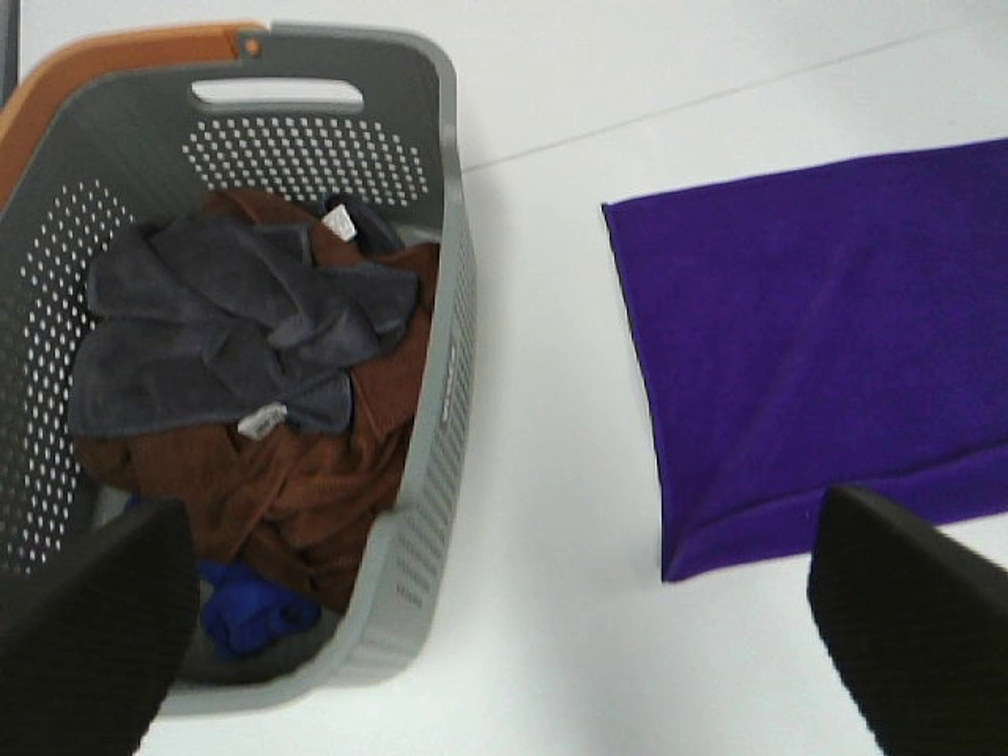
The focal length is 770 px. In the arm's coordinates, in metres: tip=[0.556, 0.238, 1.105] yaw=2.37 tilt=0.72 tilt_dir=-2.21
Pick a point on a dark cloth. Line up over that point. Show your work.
Dark cloth: at (218, 326)
Going straight down, the gripper lands at: (555, 612)
Gap right in the image ~ -0.218 m
Gap up in the image ~ 0.174 m
Image right, in the arm's axes = (cos(yaw), sin(yaw)) = (cos(2.37), sin(2.37)) = (-0.717, 0.697)
Image up, in the arm's axes = (-sin(yaw), cos(yaw)) = (-0.697, -0.717)
Move = gap right * image right + gap up * image up = -0.218 * (-0.717, 0.697) + 0.174 * (-0.697, -0.717) = (0.035, -0.277) m
Goal = tip + move = (0.556, 0.238) + (0.035, -0.277) = (0.591, -0.039) m
Distance to move = sqrt(0.035**2 + (-0.277)**2) = 0.279 m
Lined up before the move (within 0.02 m)? 0.279 >= 0.02, so no
